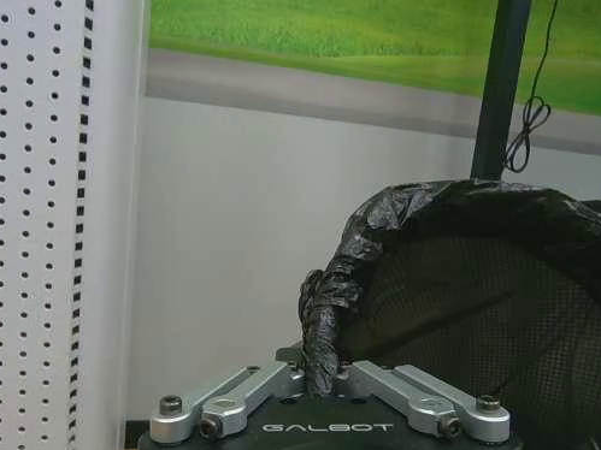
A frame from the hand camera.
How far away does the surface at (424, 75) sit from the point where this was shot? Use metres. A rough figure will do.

0.98 meters

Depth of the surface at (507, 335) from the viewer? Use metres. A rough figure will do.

0.28 meters

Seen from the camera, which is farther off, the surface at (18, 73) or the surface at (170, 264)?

the surface at (170, 264)

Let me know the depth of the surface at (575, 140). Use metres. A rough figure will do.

1.09 meters

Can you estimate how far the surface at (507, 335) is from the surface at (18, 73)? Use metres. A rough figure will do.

0.38 meters

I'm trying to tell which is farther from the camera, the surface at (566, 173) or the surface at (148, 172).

the surface at (566, 173)

